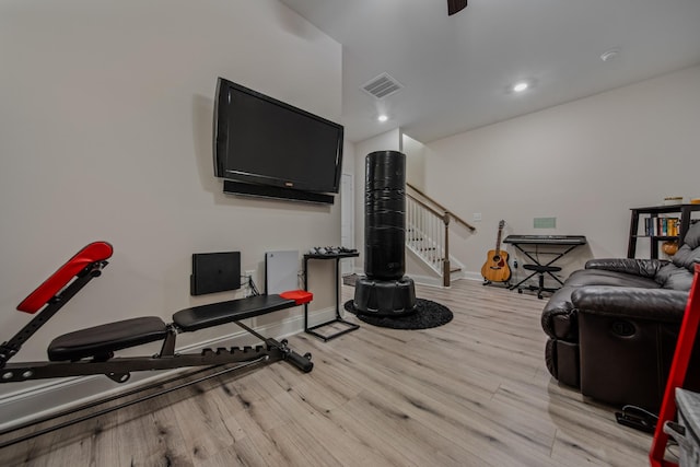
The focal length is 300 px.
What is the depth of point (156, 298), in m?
2.041
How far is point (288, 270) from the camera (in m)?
2.634
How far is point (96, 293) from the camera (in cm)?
185.4
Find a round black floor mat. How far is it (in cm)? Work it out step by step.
Pixel: (410, 320)
Opposite edges: (346, 310), (452, 316)
Span in pixels = √((452 − 346)² + (316 − 310)²) = 106 px
Physical span ≈ 107.3 cm
Distance from the camera = focal length × physical span / span in pixels = 300 × 107.3 / 106 = 303.7 cm
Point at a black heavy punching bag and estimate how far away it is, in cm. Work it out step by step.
Pixel: (384, 238)
Opposite edges: (384, 151), (384, 315)
Span in pixels = 315 − 151 = 164 px
Physical span ≈ 171.2 cm
Distance from the camera = focal length × physical span / span in pixels = 300 × 171.2 / 164 = 313.2 cm
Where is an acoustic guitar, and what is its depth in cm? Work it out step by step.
Pixel: (497, 261)
Opposite edges: (494, 281), (501, 220)
Span in pixels = √((501 − 494)² + (281 − 220)²) = 61 px
Physical span ≈ 92.5 cm
Distance from the camera = focal length × physical span / span in pixels = 300 × 92.5 / 61 = 454.9 cm
